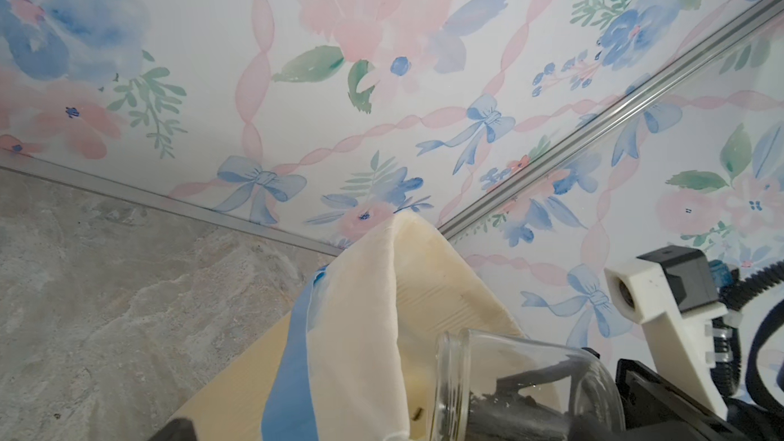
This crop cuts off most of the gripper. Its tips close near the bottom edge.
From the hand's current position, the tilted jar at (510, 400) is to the right.
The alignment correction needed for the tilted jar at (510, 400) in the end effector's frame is 7.5 cm right and 10.2 cm down.
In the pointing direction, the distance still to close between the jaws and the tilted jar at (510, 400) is 9.1 cm.
